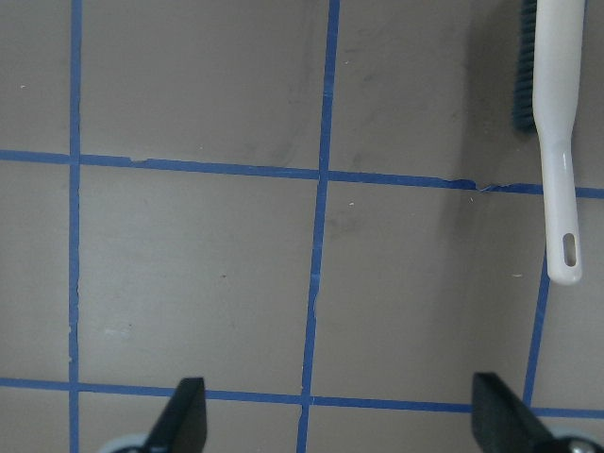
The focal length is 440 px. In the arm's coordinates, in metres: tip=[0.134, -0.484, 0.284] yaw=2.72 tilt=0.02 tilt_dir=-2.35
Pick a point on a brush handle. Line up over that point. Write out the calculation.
Brush handle: pixel (559, 30)
Where the gripper would land: (314, 263)
Offset right in the image ≈ 0.208 m
Offset up in the image ≈ 0.205 m
Image right, in the arm's axes = (cos(yaw), sin(yaw)) = (cos(2.72), sin(2.72)) = (-0.912, 0.409)
Image up, in the arm's axes = (-sin(yaw), cos(yaw)) = (-0.409, -0.912)
Move = offset right × image right + offset up × image up = 0.208 × (-0.912, 0.409) + 0.205 × (-0.409, -0.912) = (-0.274, -0.102) m
Target = tip + move = (0.134, -0.484) + (-0.274, -0.102) = (-0.140, -0.586) m
Length of the move = √((-0.274)² + (-0.102)²) = 0.292 m
Lined up before moving (within 0.02 m)? 0.292 ≥ 0.02, so no
